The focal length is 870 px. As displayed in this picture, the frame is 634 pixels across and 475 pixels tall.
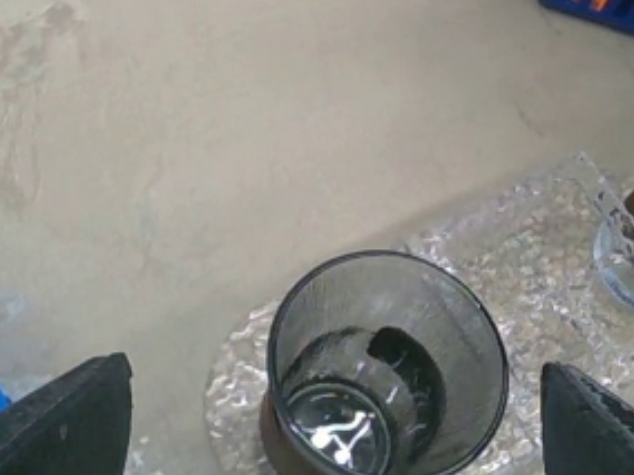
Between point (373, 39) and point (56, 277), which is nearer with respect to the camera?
point (56, 277)

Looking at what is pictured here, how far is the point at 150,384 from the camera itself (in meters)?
0.385

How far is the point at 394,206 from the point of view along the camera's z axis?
45.0cm

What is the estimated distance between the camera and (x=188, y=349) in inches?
15.58

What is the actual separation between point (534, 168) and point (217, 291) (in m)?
0.191

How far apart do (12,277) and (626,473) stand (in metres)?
0.345

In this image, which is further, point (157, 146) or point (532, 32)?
point (532, 32)

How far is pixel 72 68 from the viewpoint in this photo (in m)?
0.452

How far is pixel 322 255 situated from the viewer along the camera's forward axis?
0.429 metres

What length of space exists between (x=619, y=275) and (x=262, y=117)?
0.202 meters

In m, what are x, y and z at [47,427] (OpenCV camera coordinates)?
(-0.034, 0.024, 0.113)

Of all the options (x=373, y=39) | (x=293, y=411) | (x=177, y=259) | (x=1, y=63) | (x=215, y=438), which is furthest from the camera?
(x=373, y=39)

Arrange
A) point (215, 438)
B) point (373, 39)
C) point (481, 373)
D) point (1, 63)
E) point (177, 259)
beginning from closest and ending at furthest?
point (481, 373) < point (215, 438) < point (177, 259) < point (1, 63) < point (373, 39)

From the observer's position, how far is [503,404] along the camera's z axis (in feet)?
0.941

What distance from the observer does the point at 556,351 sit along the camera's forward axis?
42.6cm

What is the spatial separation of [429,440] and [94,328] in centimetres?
16.0

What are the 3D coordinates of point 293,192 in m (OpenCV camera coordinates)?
(-0.011, -0.022, 0.443)

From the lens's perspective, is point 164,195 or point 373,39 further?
point 373,39

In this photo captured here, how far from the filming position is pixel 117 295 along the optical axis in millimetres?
401

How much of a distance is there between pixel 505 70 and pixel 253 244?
0.193 meters

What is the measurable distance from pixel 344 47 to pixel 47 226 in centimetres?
19.1

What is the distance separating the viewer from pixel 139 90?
454 mm

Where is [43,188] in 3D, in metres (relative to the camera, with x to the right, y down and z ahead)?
(-0.128, -0.023, 0.419)
